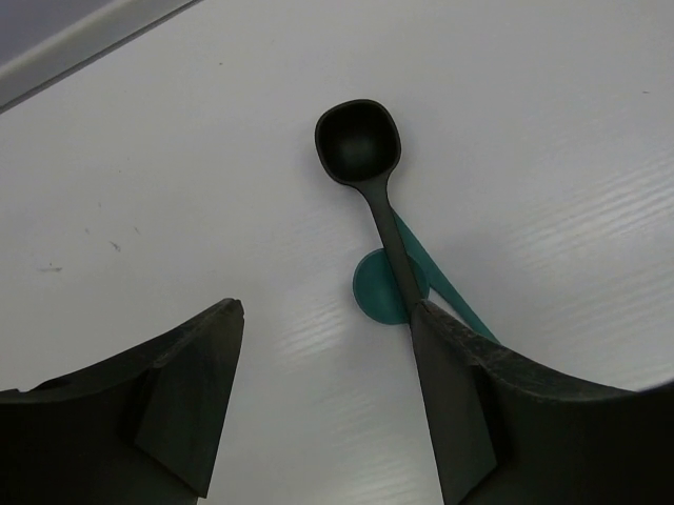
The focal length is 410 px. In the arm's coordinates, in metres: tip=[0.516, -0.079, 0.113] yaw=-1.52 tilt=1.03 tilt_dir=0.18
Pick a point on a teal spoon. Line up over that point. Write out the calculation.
Teal spoon: pixel (375, 289)
Where the gripper would land: (363, 305)
Error right in the image ≈ 0.006 m
Error up in the image ≈ 0.009 m
Image right, in the arm's axes = (cos(yaw), sin(yaw)) = (cos(-1.52), sin(-1.52)) = (0.051, -0.999)
Image up, in the arm's axes = (-sin(yaw), cos(yaw)) = (0.999, 0.051)
Move = error right · image right + error up · image up = 0.006 · (0.051, -0.999) + 0.009 · (0.999, 0.051) = (0.009, -0.006) m
Goal = tip + move = (0.516, -0.079) + (0.009, -0.006) = (0.525, -0.085) m
Distance to move = √(0.009² + (-0.006)²) = 0.011 m
Lined up already (within 0.02 m)? 0.011 < 0.02, so yes
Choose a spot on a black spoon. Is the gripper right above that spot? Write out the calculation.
Black spoon: pixel (356, 132)
Where the gripper would land: (363, 305)
Error right in the image ≈ 0.000 m
Error up in the image ≈ 0.097 m
Image right, in the arm's axes = (cos(yaw), sin(yaw)) = (cos(-1.52), sin(-1.52)) = (0.051, -0.999)
Image up, in the arm's axes = (-sin(yaw), cos(yaw)) = (0.999, 0.051)
Move = error right · image right + error up · image up = 0.000 · (0.051, -0.999) + 0.097 · (0.999, 0.051) = (0.097, 0.005) m
Goal = tip + move = (0.516, -0.079) + (0.097, 0.005) = (0.613, -0.074) m
Distance to move = √(0.097² + 0.005²) = 0.097 m
Lined up (within 0.02 m)? 0.097 ≥ 0.02, so no
